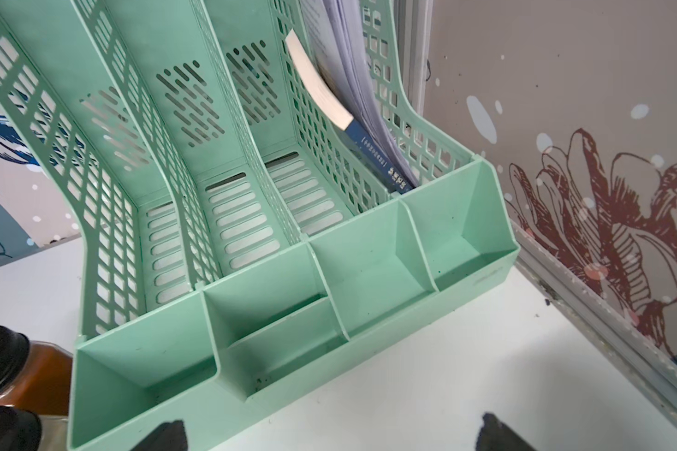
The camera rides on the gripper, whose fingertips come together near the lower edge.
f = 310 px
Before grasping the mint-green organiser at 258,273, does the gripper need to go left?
yes
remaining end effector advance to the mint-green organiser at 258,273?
14.0 centimeters from the fingertips.
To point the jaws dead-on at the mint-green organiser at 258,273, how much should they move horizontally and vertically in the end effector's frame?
Shift 5.3 centimeters left and 2.4 centimeters down.
